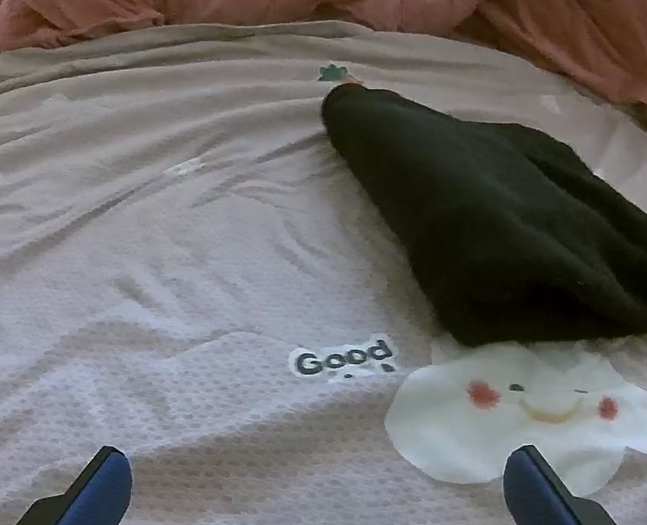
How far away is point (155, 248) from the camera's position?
0.263m

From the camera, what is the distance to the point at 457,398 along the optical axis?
185 mm

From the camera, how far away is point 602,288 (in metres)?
0.205

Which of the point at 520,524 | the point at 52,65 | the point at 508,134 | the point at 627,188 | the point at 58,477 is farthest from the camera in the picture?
the point at 52,65

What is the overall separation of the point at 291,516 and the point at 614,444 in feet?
0.473

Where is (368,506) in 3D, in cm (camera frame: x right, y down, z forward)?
(1.6, 8.6, 14.7)

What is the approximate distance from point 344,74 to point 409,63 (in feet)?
0.368

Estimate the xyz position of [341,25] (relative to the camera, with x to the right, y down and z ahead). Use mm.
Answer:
(24, -319, 560)

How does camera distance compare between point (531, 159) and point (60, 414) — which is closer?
point (60, 414)

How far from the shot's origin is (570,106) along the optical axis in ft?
1.812

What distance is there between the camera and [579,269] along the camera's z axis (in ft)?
0.655

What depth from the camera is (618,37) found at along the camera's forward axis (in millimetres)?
520

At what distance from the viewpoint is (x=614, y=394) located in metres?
0.192

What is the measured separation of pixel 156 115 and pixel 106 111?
0.057 meters

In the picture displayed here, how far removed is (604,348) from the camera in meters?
0.223

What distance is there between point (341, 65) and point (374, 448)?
469mm

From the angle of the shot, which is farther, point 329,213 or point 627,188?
point 627,188

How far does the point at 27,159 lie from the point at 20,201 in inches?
2.71

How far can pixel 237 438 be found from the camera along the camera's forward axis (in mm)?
156

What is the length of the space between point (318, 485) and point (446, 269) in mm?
109

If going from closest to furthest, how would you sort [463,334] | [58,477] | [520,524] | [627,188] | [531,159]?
[520,524], [58,477], [463,334], [531,159], [627,188]

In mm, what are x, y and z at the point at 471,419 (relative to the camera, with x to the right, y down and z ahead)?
(63, 64, 179)

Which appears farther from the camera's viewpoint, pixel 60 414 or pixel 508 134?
pixel 508 134
